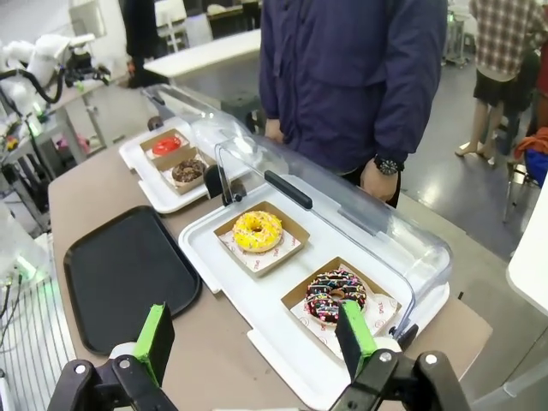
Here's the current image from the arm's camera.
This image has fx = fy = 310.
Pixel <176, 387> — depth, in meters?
0.407m
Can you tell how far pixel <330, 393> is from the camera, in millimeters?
378mm
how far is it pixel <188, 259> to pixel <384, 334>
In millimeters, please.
375mm
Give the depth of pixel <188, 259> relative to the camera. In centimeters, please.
57.4cm
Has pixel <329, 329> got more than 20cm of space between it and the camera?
yes
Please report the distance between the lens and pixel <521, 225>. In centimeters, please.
141.1cm
